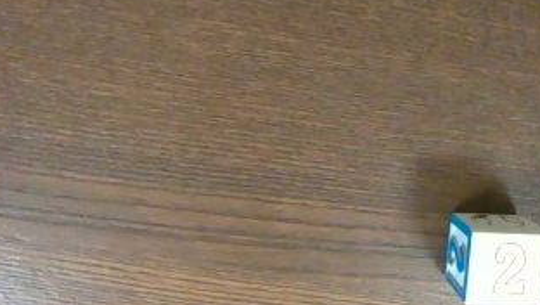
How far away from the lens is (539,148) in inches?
9.03

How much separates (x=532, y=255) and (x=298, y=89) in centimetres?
11.1

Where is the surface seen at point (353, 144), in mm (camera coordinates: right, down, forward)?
(35, -3, 232)

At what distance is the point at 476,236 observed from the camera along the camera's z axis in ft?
0.67

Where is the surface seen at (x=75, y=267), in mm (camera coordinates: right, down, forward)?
(-81, 48, 242)

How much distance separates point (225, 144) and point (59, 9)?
0.08m

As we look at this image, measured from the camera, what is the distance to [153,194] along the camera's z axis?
0.778 ft

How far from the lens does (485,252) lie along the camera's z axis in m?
0.20

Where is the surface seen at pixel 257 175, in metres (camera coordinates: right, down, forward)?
(-0.005, 0.010, 0.235)

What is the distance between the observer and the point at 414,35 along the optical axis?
8.88 inches

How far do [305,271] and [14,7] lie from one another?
0.520ft

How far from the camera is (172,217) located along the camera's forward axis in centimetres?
23.8

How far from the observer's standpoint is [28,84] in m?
0.23

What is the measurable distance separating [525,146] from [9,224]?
218 millimetres

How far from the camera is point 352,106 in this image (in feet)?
0.75

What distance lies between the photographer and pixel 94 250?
24.1 centimetres

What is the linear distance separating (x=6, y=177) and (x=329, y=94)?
5.38 inches

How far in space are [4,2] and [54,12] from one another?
20 mm
